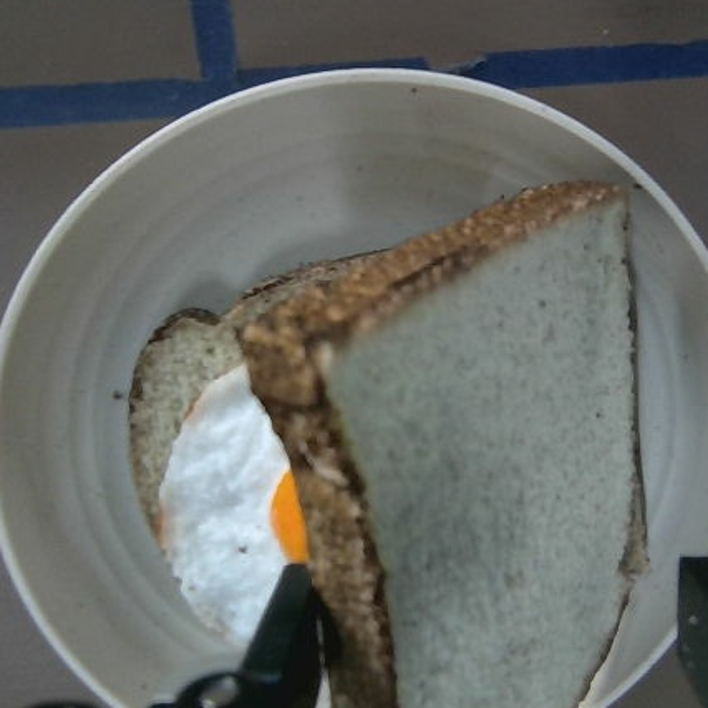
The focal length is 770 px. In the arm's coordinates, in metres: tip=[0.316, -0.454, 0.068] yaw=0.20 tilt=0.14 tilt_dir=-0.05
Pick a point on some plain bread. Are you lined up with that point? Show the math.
Plain bread: pixel (489, 463)
Where the gripper would land: (497, 591)
Gap right in the picture ≈ -0.003 m
Gap up in the picture ≈ 0.031 m
Picture right, in the arm's axes = (cos(yaw), sin(yaw)) = (cos(0.20), sin(0.20)) = (0.980, 0.199)
Picture up, in the arm's axes = (-sin(yaw), cos(yaw)) = (-0.199, 0.980)
Move = gap right × picture right + gap up × picture up = -0.003 × (0.980, 0.199) + 0.031 × (-0.199, 0.980) = (-0.009, 0.030) m
Target = tip + move = (0.316, -0.454) + (-0.009, 0.030) = (0.307, -0.424) m
Distance to move = √((-0.009)² + 0.030²) = 0.031 m
Lined up (within 0.02 m)? 0.031 ≥ 0.02, so no
